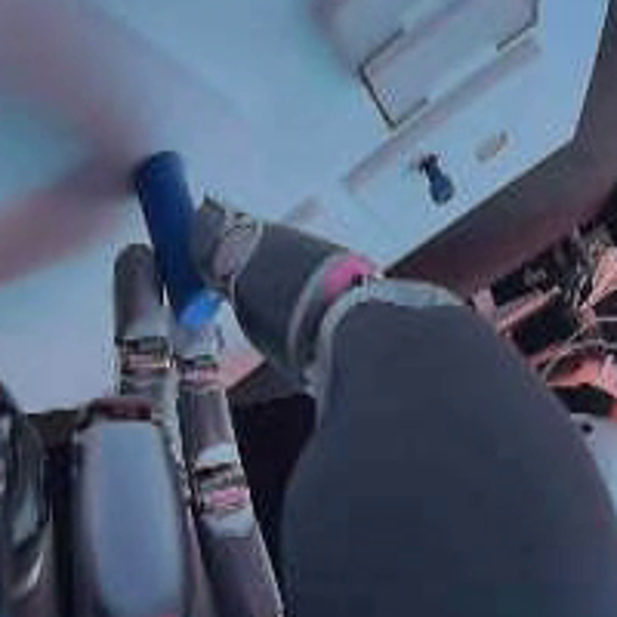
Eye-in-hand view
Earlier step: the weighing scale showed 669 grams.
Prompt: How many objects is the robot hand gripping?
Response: One

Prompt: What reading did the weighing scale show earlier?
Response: The scale showed 669 grams.

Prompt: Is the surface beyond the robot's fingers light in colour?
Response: Yes, the surface is light in colour.

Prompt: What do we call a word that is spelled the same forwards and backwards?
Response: A palindrome

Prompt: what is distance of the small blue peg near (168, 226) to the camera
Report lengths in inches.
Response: Close to 4.7 in.

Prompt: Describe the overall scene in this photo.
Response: A dark robotic hand with jointed fingers holds a blue cylinder above a pale surface. A small dark blue object and a rectangular outline are on the surface farther away. A cluttered area with what look like cables is at the right.

